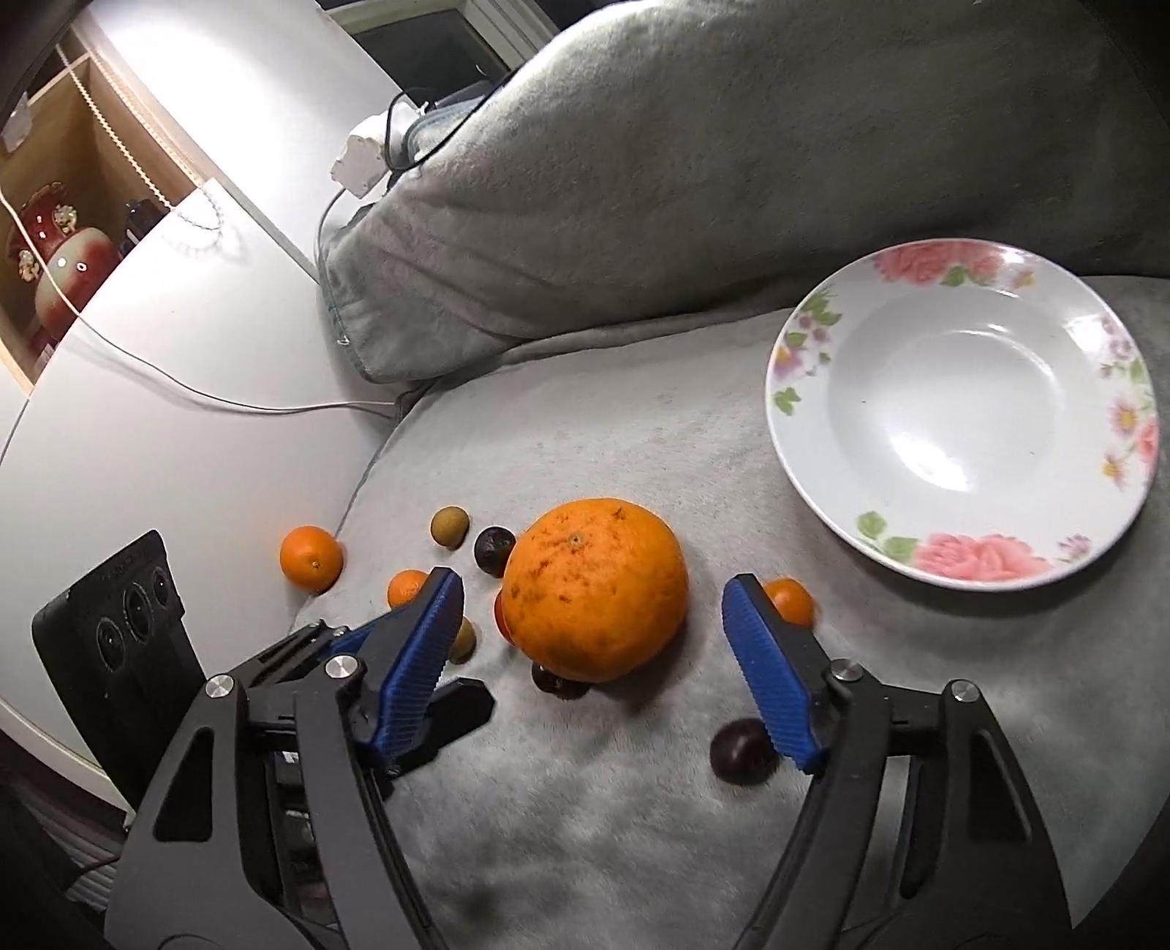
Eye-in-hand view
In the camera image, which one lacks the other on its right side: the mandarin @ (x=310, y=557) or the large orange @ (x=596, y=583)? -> the large orange
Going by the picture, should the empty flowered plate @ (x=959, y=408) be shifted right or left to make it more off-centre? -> right
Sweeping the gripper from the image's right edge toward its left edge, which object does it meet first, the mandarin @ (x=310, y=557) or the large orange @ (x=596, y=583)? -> the large orange
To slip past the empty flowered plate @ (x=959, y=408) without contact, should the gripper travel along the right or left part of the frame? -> left
